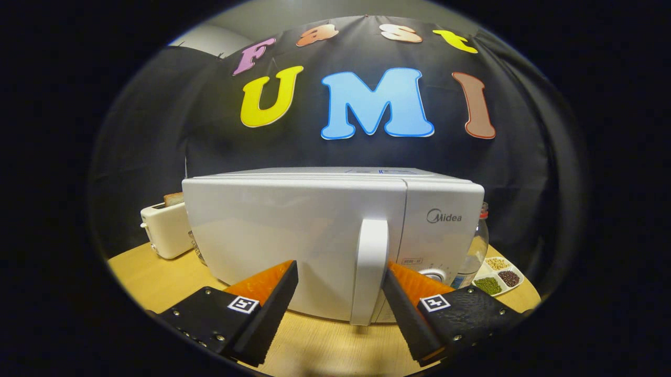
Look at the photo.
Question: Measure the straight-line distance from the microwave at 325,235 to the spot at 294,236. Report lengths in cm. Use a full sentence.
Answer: The actual distance between the microwave at 325,235 and the spot at 294,236 is close to 2.9 cm.

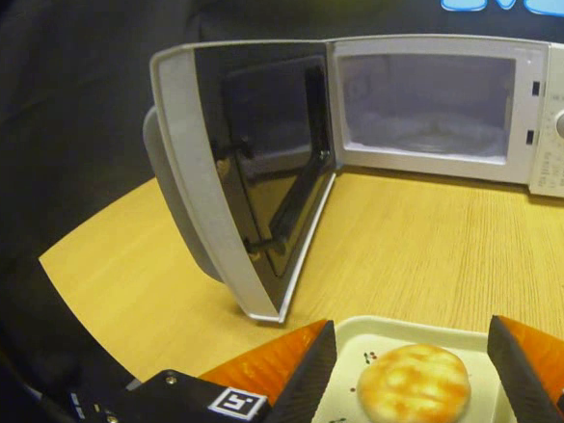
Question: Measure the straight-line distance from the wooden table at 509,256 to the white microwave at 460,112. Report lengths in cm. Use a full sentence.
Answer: The actual distance between the wooden table at 509,256 and the white microwave at 460,112 is close to 23.1 cm.

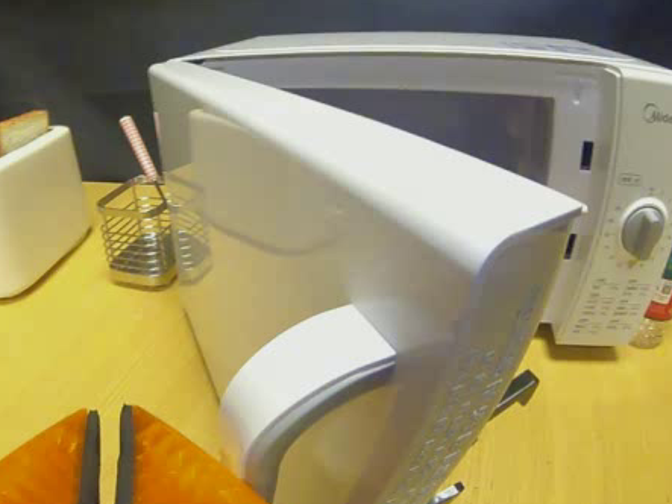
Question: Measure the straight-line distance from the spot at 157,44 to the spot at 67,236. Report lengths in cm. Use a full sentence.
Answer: The actual distance between the spot at 157,44 and the spot at 67,236 is close to 38.9 cm.

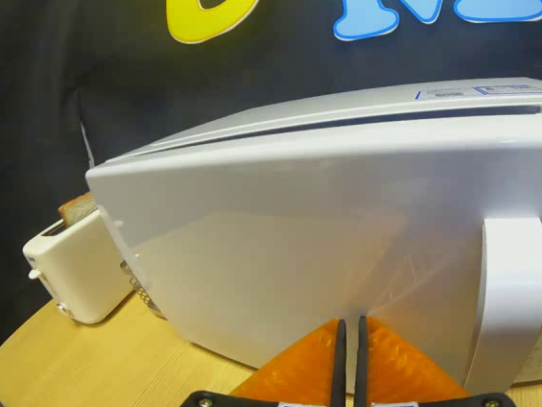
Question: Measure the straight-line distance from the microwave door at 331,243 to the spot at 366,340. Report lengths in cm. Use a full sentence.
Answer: The actual distance between the microwave door at 331,243 and the spot at 366,340 is close to 5.0 cm.

